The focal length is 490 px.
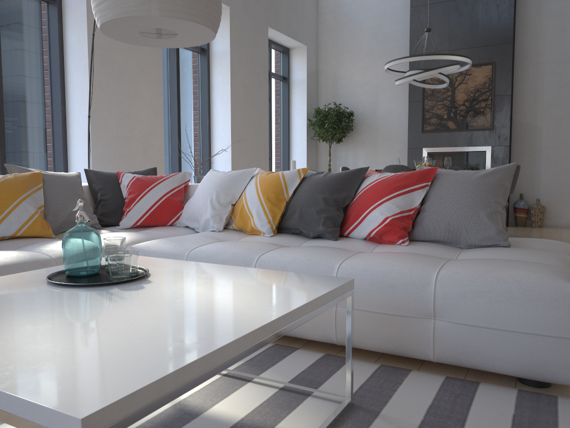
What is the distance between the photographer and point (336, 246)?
2.57 metres

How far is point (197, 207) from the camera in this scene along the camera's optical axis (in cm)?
323

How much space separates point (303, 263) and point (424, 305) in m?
0.56

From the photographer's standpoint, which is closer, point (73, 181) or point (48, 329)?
point (48, 329)

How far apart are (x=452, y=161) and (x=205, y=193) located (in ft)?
17.9

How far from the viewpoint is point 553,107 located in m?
7.21

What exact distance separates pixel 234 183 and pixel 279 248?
34.6 inches

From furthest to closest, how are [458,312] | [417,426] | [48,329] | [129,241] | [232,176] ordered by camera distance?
[232,176]
[129,241]
[458,312]
[417,426]
[48,329]

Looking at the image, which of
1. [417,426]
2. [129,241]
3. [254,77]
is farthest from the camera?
[254,77]

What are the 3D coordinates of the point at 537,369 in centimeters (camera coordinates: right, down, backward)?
(90, 55, -175)

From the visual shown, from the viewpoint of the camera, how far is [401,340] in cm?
198

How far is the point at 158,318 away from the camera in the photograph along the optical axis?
3.96ft

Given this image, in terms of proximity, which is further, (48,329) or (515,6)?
(515,6)

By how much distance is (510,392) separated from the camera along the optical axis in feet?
5.83

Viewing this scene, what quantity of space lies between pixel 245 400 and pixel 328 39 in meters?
8.09

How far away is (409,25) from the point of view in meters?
7.80

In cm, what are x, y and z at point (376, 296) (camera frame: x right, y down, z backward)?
(37, 33, -201)

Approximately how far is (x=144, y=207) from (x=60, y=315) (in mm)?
2188

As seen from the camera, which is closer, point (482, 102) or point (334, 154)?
point (482, 102)

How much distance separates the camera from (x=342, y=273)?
82.7 inches

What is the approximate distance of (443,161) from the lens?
304 inches

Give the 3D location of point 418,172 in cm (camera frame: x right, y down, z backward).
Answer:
(72, -22, -267)

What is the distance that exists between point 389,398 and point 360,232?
3.59 ft
